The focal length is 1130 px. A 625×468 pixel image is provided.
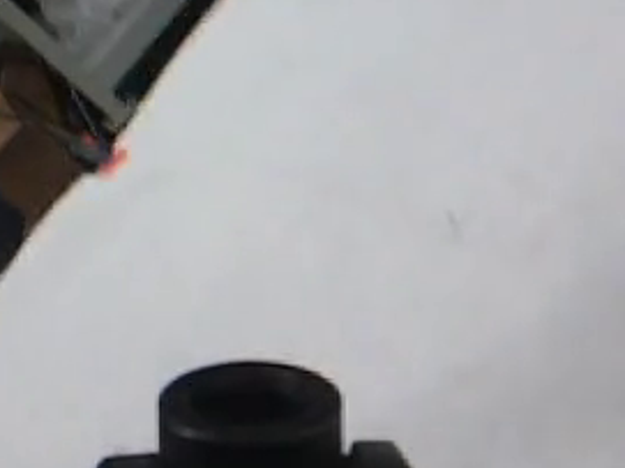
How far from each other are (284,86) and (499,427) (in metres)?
0.284

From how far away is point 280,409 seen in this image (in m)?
0.114

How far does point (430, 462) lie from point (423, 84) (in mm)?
199

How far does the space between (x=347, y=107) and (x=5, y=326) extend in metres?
0.257

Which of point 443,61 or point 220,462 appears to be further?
point 443,61

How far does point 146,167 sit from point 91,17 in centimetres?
207.2

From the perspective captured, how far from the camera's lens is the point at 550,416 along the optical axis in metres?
0.371

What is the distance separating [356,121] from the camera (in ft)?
1.785

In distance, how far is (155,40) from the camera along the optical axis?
273.2 centimetres

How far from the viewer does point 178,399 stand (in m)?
0.112

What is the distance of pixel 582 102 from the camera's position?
44.6 cm

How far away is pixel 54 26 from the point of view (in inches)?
105.11

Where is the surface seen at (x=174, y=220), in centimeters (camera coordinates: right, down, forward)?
(-7.5, -0.7, 60.7)

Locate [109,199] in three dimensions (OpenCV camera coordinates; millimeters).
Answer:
(-123, -21, 676)

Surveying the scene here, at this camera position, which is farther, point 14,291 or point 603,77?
point 14,291

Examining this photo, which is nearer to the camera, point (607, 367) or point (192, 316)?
point (607, 367)

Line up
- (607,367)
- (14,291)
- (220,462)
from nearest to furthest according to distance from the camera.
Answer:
(220,462), (607,367), (14,291)

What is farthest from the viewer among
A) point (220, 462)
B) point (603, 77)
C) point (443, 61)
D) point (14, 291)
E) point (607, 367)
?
point (14, 291)

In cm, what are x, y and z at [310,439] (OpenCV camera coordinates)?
(0.0, 1.8, 10.3)

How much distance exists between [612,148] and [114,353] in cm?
27.1

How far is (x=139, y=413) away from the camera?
519 millimetres

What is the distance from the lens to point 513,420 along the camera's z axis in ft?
1.244

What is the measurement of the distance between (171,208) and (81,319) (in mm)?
78
